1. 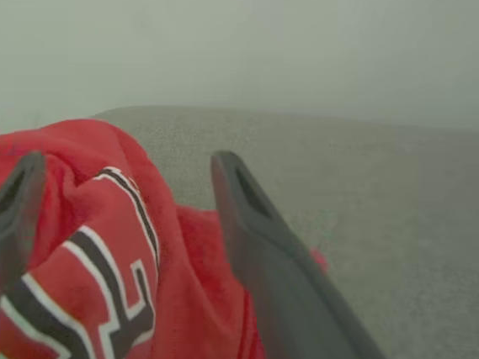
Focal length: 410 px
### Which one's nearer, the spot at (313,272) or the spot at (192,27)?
the spot at (313,272)

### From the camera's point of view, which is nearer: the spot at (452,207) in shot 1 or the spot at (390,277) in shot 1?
the spot at (390,277) in shot 1

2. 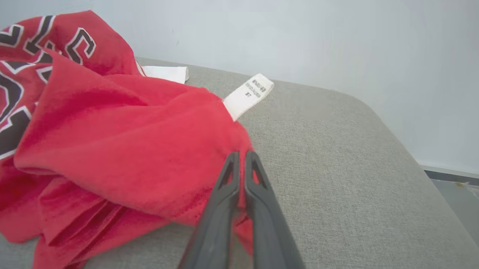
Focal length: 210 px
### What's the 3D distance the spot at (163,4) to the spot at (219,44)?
15.7cm

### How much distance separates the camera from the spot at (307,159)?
24.0cm

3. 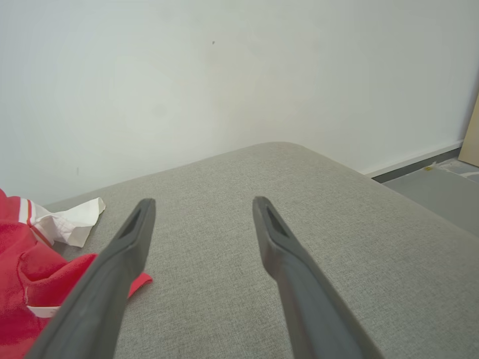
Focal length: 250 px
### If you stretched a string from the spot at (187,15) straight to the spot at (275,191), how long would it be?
42.3cm

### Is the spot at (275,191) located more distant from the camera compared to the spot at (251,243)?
yes

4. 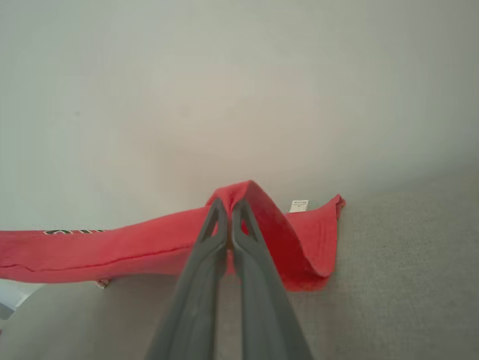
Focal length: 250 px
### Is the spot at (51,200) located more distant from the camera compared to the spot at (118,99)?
yes

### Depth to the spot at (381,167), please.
36.1cm

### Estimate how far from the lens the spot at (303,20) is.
30.1cm

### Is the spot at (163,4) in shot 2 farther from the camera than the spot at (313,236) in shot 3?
yes

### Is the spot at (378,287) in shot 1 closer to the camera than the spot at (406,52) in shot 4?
yes

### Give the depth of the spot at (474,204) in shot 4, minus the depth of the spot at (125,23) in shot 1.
-19.6cm

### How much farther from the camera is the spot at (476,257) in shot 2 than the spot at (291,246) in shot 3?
8.0cm

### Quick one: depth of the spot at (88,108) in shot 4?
42.2cm

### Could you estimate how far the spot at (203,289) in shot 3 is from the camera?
20.9cm

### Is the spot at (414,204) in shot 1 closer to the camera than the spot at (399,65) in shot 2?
yes

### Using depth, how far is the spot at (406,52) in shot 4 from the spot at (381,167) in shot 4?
14.8cm

